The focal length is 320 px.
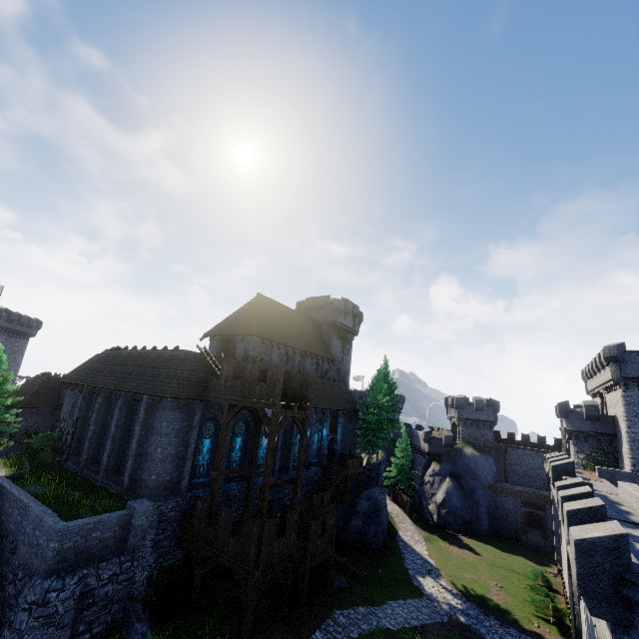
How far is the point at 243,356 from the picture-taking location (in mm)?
29969

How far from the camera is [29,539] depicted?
50.1 ft

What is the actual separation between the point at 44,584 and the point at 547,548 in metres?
48.6

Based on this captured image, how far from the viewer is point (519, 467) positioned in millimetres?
48312

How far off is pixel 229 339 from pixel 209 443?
39.7 feet

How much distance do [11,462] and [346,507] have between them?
29.0 metres

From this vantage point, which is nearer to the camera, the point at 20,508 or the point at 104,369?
the point at 20,508

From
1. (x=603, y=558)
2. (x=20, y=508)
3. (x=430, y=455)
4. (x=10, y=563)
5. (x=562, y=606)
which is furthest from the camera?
(x=430, y=455)

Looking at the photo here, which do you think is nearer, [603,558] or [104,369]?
[603,558]

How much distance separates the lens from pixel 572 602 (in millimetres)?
22703

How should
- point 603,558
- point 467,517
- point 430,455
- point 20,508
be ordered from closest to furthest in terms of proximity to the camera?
point 603,558 < point 20,508 < point 467,517 < point 430,455

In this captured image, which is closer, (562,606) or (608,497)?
(608,497)

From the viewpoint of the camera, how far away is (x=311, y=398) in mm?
20188

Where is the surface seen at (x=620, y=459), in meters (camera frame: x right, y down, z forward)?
(33.06, 15.41, 35.09)

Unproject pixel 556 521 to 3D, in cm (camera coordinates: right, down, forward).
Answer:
(2491, 2124, 3356)

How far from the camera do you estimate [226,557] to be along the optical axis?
16.8m

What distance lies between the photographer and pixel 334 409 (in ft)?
119

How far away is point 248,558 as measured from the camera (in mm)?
16109

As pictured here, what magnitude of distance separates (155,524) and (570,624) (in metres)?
30.1

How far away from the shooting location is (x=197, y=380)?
21.8 m

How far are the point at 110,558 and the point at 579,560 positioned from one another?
64.6 feet

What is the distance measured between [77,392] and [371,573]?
30.0 metres

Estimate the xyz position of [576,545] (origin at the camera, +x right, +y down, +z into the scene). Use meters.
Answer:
(7.46, 6.56, 9.27)
